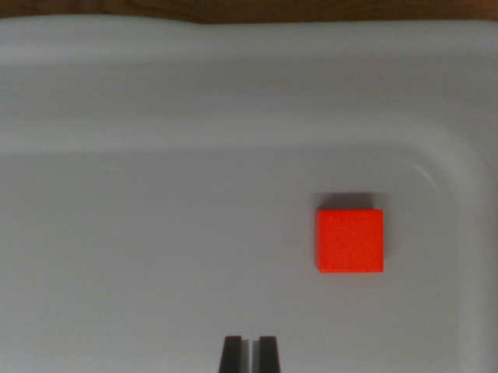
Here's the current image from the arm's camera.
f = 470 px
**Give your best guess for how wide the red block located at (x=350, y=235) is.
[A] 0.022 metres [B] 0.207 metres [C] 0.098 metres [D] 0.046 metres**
D

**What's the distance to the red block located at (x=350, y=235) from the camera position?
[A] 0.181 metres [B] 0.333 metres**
B

